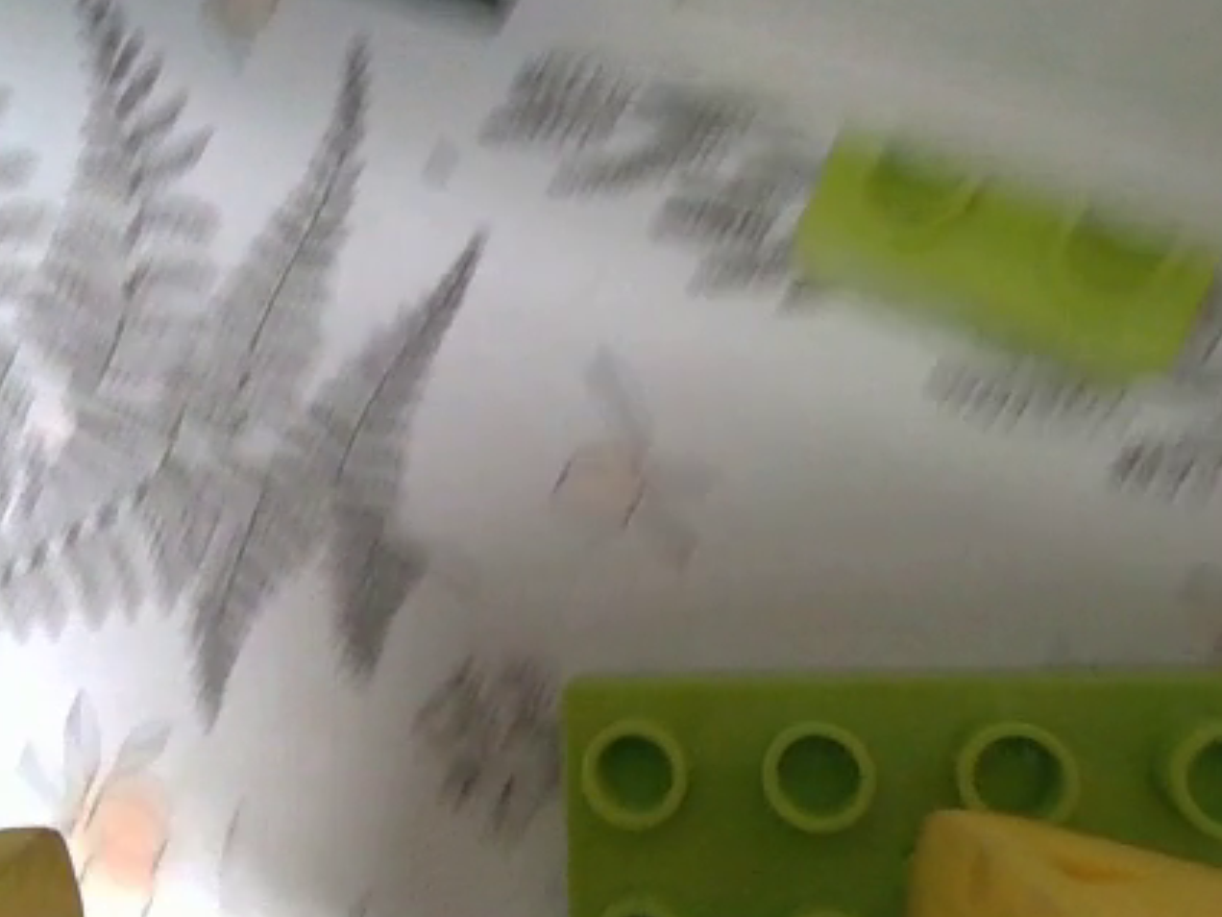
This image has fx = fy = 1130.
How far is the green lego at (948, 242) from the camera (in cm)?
8.8
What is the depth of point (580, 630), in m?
0.118
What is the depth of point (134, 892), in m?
0.129
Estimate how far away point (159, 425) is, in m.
0.133
